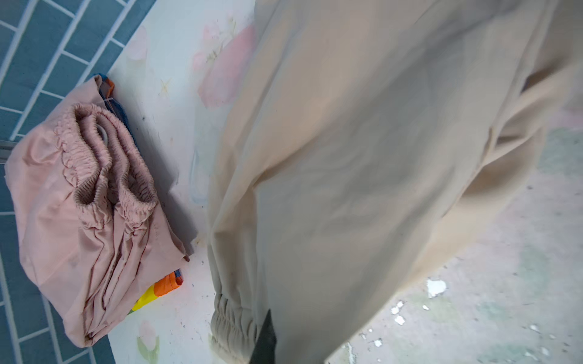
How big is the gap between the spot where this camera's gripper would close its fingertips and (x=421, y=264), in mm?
142

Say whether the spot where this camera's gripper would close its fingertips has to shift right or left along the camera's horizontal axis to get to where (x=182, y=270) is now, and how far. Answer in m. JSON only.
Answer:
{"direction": "left", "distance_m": 0.142}

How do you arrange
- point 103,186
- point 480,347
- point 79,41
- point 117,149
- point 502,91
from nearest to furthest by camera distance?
1. point 502,91
2. point 480,347
3. point 103,186
4. point 117,149
5. point 79,41

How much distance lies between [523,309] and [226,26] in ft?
1.289

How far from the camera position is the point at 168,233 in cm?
25.2

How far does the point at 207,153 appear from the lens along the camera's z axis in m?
0.270

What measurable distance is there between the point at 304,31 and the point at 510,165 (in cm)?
18.9

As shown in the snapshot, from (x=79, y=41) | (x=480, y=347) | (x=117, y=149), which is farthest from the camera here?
(x=79, y=41)

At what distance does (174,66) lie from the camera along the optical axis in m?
0.290

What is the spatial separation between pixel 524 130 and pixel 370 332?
19.6cm

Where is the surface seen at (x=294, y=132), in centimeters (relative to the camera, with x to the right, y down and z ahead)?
(0.9, -5.5, 18.3)

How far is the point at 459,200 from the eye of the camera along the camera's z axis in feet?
0.540

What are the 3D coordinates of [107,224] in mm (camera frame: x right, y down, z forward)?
(-211, 29, 243)

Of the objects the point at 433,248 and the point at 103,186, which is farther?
the point at 103,186

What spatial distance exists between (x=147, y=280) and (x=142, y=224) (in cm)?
7.1

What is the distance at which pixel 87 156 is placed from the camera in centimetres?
24.5

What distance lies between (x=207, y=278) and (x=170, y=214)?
0.103m

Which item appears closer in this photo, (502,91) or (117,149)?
(502,91)

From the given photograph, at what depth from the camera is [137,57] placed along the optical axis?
317mm

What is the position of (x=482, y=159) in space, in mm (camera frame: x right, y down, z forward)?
(146, -26, 150)

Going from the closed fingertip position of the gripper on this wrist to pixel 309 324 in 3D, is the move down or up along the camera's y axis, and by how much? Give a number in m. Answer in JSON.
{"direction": "down", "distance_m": 0.024}

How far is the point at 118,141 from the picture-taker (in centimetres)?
27.2

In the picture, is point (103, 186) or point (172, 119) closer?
point (103, 186)

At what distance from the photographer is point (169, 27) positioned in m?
0.292

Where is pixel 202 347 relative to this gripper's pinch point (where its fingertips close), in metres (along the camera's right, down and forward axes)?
(-0.111, 0.139, 0.184)

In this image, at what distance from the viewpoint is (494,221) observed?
0.530 ft
